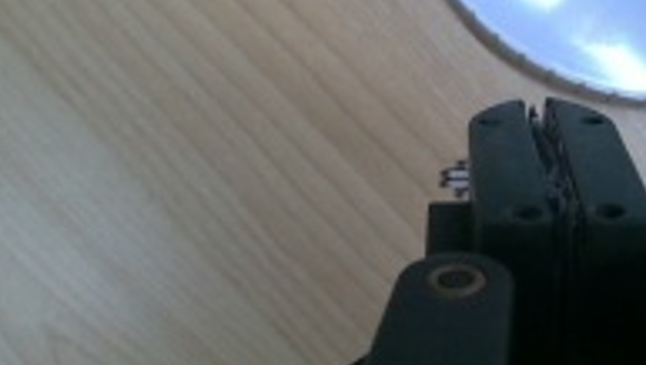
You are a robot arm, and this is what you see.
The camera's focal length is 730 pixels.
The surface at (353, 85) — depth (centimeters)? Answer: ~23.9 cm
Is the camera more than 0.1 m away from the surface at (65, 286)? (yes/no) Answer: yes
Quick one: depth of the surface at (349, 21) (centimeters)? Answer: ~23.9 cm
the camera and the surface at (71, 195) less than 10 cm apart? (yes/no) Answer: no
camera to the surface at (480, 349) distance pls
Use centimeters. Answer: ~6.2 cm
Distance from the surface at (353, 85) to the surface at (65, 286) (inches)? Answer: ~4.6 in
